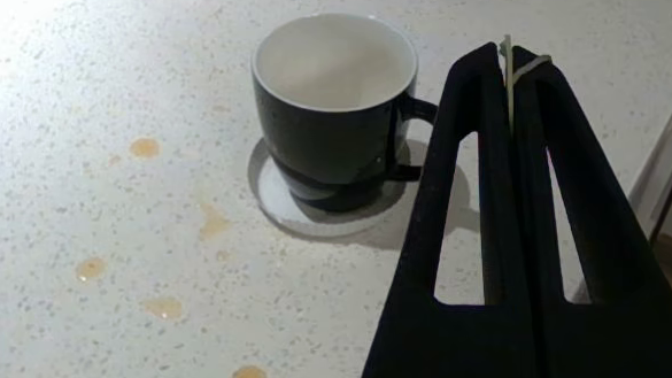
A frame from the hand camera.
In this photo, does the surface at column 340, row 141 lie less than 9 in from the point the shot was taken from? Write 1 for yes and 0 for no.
0
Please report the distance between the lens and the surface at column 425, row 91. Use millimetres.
I'd estimate 539 mm.
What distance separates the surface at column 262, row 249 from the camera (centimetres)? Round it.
Somewhere near 45 cm.
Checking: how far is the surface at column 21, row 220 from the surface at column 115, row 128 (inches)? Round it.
Somewhere around 3 in.
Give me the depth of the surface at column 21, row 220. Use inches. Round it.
It's 18 in away.
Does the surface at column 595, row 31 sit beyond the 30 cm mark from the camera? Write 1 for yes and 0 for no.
1
